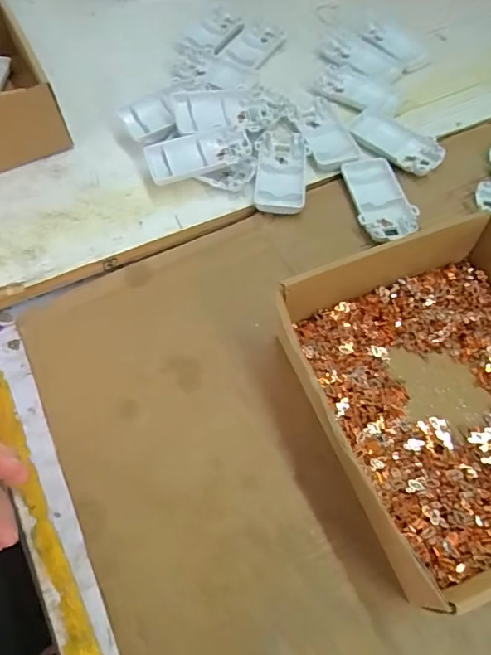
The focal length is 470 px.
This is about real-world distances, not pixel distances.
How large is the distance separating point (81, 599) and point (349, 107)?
49.5 centimetres

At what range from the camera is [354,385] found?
34.4 centimetres

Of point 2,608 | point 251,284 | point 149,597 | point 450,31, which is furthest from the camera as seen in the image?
point 450,31

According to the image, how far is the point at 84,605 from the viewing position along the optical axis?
0.996 ft

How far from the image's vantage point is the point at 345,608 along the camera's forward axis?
29.1cm

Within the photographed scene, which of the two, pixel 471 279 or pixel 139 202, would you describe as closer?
pixel 471 279

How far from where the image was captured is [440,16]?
576 millimetres

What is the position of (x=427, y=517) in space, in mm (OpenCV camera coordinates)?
(111, 116, 288)

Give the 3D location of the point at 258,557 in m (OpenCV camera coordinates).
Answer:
(0.008, 0.150, 0.308)

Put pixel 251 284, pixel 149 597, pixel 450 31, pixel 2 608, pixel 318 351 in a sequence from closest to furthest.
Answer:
pixel 149 597, pixel 318 351, pixel 251 284, pixel 2 608, pixel 450 31

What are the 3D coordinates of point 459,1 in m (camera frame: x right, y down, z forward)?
(0.268, -0.409, 0.592)

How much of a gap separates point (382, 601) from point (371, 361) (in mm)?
157

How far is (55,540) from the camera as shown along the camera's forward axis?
0.32 meters

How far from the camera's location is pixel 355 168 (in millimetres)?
453

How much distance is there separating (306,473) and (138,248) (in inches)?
9.41

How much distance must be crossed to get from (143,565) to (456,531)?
0.644 ft

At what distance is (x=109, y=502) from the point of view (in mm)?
328

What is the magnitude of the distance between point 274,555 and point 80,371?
0.20m

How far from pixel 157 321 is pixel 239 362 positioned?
0.08 m

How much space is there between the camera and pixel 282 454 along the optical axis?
34.4 centimetres

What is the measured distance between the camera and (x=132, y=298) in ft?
1.35

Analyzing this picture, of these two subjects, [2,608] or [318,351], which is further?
[2,608]
